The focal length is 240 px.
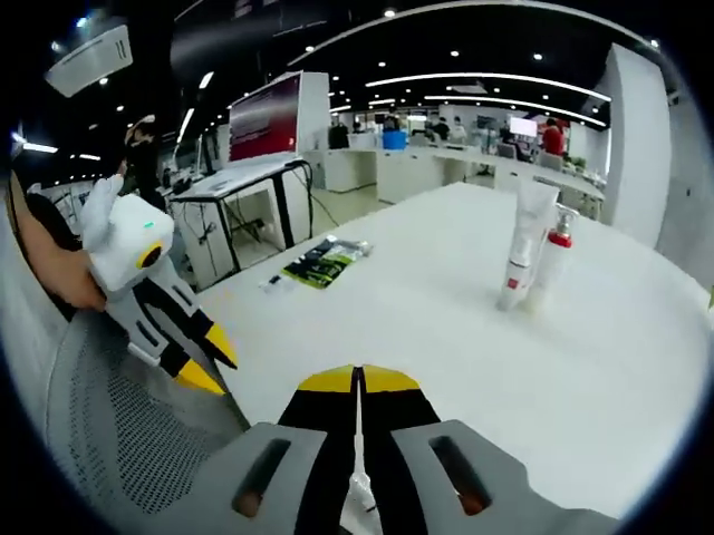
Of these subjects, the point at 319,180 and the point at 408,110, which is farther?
the point at 408,110

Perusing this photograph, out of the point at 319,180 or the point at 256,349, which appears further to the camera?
the point at 319,180

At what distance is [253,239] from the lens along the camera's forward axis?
225.0cm

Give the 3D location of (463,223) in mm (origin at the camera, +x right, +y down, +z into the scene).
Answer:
(276, -105, 576)

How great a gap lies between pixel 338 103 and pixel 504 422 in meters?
5.949

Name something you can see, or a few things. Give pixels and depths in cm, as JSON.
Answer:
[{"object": "packet", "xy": [317, 262], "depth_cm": 44.5}]

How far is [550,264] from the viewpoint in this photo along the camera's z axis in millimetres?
234

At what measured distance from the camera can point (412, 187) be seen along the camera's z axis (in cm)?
273.9

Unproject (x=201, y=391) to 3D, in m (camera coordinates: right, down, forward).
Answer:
(-0.190, 0.155, 0.206)

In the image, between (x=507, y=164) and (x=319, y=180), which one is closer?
(x=507, y=164)

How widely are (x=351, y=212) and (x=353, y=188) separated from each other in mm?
1088

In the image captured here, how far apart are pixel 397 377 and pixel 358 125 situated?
540.9 centimetres

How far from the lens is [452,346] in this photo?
10.13 inches

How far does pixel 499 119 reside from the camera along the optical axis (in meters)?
4.046

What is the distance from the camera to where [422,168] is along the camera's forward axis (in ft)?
8.330

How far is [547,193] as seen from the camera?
0.722 feet

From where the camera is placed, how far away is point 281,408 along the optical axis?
0.656ft

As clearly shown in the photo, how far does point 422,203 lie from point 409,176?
2157 millimetres
